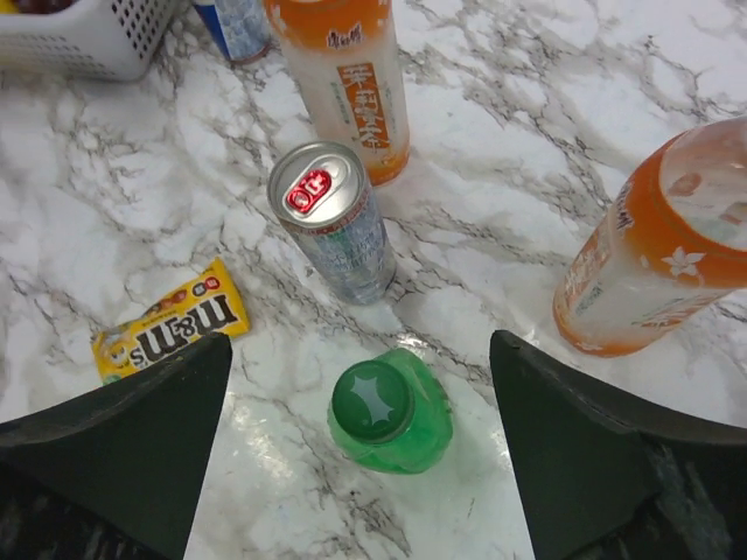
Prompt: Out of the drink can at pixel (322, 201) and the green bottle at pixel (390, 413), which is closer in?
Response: the green bottle

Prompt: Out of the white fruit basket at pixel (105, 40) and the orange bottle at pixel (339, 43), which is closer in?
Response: the orange bottle

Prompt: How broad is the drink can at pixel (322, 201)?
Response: 0.046 metres

